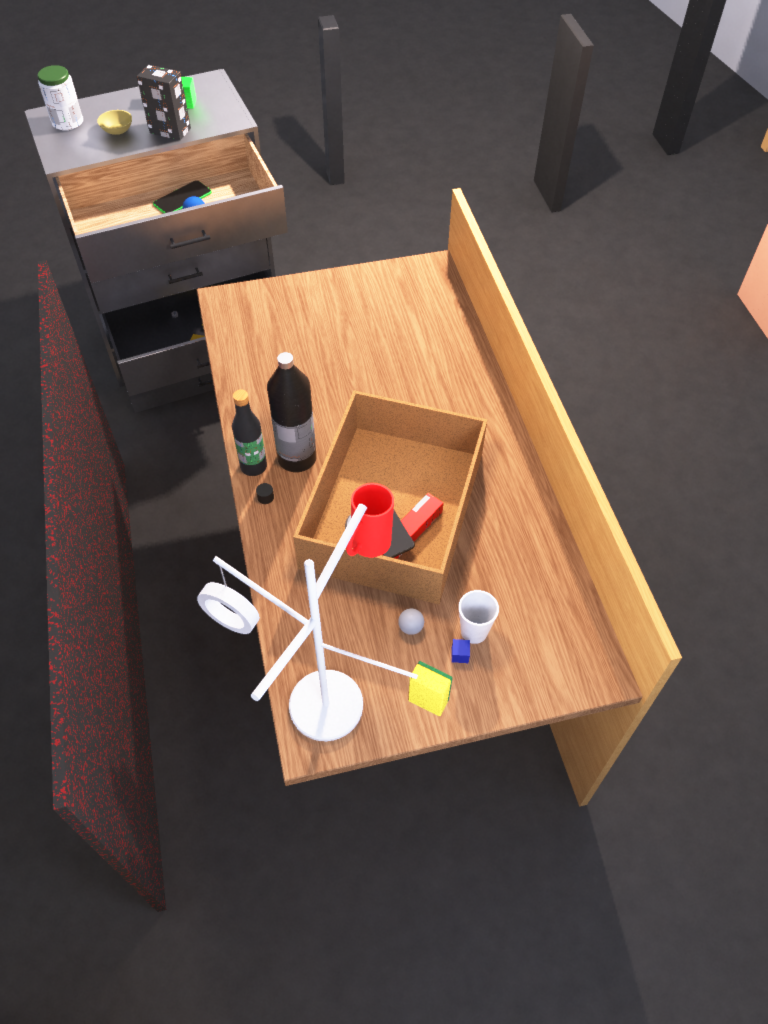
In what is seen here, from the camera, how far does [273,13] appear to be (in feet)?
14.56

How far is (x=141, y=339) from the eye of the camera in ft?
9.44

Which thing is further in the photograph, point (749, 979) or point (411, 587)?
point (749, 979)

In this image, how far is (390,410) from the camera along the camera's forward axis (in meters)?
1.95

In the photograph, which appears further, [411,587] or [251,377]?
[251,377]

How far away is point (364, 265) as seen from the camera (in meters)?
2.36

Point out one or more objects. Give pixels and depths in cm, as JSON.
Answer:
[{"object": "bottle", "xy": [292, 416], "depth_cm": 181.0}, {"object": "block", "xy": [460, 651], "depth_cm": 168.1}]

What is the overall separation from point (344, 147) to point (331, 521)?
2474 mm

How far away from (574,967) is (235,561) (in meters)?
1.38

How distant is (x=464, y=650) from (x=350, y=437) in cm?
57.6

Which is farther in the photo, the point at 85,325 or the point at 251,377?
the point at 85,325

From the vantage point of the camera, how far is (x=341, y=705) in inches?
64.49

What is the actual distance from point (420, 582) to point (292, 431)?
0.42 meters

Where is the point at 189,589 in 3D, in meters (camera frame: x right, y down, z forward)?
(-0.559, 0.223, 2.549)

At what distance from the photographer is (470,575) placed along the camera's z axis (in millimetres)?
1815

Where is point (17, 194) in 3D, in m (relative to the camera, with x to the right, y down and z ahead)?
(-1.485, -1.287, 3.592)

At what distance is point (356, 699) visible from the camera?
164.5 centimetres

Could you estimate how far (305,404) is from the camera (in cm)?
180.4
